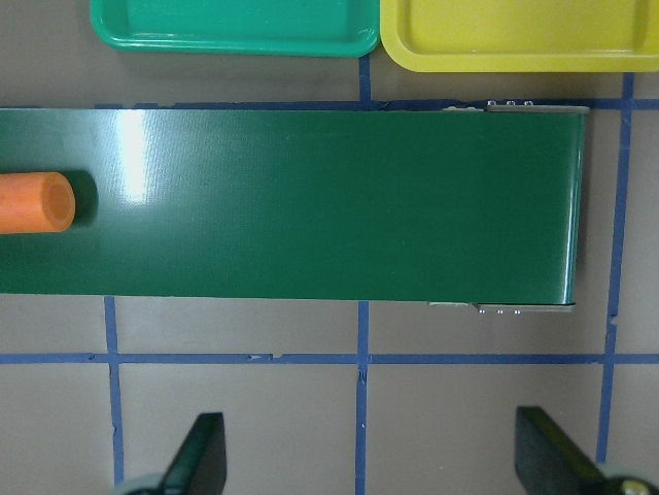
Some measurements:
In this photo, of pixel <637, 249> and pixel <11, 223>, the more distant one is pixel <637, 249>.
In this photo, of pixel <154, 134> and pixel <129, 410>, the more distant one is pixel <129, 410>.
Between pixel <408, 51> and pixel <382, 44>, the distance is 37 mm.
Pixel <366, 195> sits 379 mm from the camera.
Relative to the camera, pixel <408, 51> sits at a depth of 401 mm.
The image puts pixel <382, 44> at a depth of 428 mm.
